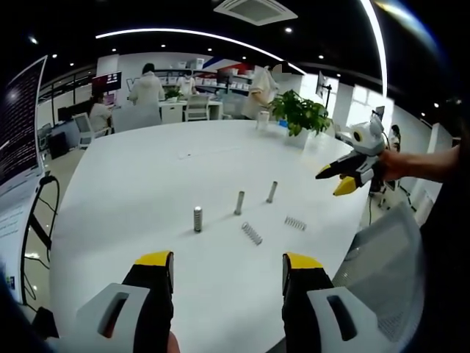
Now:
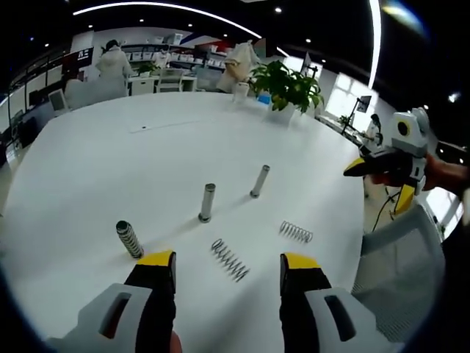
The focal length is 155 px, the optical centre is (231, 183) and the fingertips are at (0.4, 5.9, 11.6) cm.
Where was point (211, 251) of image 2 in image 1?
[241, 230]
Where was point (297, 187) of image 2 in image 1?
[303, 196]
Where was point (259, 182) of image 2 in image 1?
[271, 193]
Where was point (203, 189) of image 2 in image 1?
[237, 195]
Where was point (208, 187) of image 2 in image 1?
[241, 194]
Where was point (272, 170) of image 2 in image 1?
[285, 185]
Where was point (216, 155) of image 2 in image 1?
[245, 176]
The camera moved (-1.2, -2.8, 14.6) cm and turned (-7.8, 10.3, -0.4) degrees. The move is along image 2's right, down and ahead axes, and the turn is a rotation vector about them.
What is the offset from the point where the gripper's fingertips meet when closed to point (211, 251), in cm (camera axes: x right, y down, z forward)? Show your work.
Match in image 1: (241, 230)
Lens distortion: too large to triangulate
Depth by eye: about 16.9 cm
Right of the camera: about -2.4 cm
Down from the camera: about 8.0 cm
Offset = (right, down, depth) - fingertips = (-2.4, 8.0, 16.9) - (0.4, 5.9, 11.6) = (-2.8, 2.1, 5.3) cm
Would closing now pinch that exact spot? no
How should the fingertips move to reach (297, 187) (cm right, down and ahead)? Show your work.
Match in image 1: (303, 196)
Lens distortion: too large to triangulate
Depth by eye: about 31.5 cm
Right of the camera: about 14.4 cm
Down from the camera: about 0.9 cm
Offset = (right, down, depth) - fingertips = (14.4, 0.9, 31.5) - (0.4, 5.9, 11.6) = (14.0, -5.0, 19.9) cm
Would closing now pinch that exact spot? no
